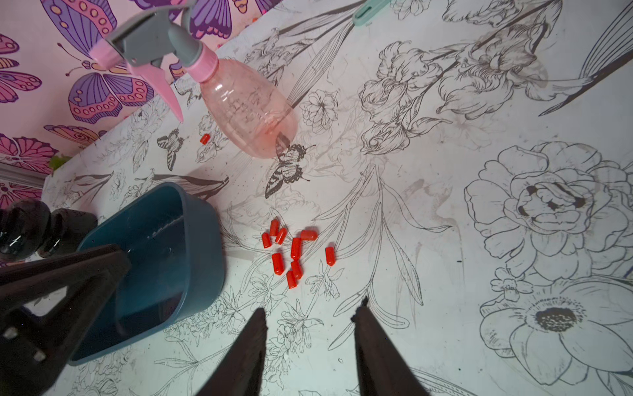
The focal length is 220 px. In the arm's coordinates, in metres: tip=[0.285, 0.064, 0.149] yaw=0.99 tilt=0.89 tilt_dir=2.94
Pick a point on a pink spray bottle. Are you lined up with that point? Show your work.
Pink spray bottle: at (249, 108)
Where the gripper would land if lowered vertically: (372, 297)
Offset right in the picture ≈ -0.099 m
Offset up in the picture ≈ 0.177 m
Picture right, in the arm's axes = (cos(yaw), sin(yaw)) = (cos(0.99), sin(0.99)) = (0.549, 0.836)
Picture up, in the arm's axes = (-sin(yaw), cos(yaw)) = (-0.836, 0.549)
Move = offset right × picture right + offset up × picture up = -0.099 × (0.549, 0.836) + 0.177 × (-0.836, 0.549) = (-0.202, 0.014) m
New position = tip + move = (0.285, 0.064) + (-0.202, 0.014) = (0.083, 0.078) m
Length of the move = √((-0.202)² + 0.014²) = 0.202 m
Lined up (within 0.02 m)? 0.202 ≥ 0.02, so no
